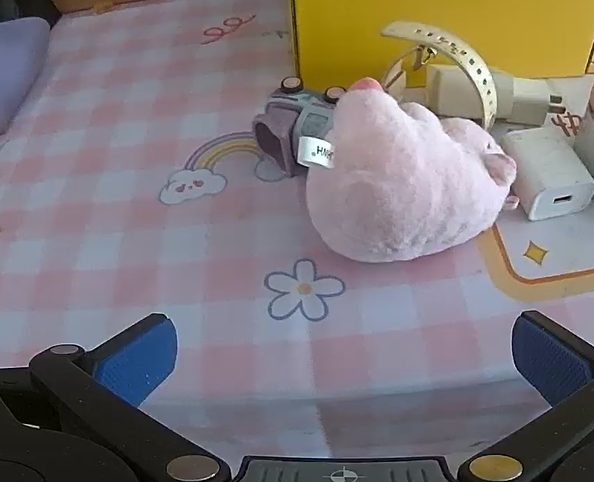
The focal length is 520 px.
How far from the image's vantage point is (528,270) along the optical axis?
252 millimetres

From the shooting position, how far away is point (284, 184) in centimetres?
30.4

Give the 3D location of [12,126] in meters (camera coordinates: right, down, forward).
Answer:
(-0.234, -0.086, 0.368)

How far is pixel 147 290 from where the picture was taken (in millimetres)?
264

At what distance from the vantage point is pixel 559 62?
34.4 centimetres

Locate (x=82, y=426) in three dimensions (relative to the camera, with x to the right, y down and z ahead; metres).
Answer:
(-0.034, 0.030, 0.073)

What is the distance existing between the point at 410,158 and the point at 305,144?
45mm

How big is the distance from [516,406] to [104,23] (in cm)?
48.7

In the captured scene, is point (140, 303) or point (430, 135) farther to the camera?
point (140, 303)

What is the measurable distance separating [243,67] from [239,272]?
196 millimetres

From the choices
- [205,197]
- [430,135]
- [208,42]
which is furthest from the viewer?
[208,42]

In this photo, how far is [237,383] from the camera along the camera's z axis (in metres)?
0.229

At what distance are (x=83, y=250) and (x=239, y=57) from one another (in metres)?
0.207

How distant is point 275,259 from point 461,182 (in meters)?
0.104

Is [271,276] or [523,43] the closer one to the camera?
[271,276]

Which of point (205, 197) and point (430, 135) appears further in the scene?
point (205, 197)

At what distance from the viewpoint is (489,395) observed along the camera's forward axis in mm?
217

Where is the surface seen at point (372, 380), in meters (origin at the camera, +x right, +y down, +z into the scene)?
(0.033, 0.063, 0.224)

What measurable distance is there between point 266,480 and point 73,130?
355 millimetres

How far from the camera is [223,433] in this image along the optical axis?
23.1 centimetres

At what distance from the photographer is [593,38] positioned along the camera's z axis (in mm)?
328

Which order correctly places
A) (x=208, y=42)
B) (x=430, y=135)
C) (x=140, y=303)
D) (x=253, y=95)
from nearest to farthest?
(x=430, y=135), (x=140, y=303), (x=253, y=95), (x=208, y=42)

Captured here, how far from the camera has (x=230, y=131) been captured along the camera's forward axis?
1.114 ft
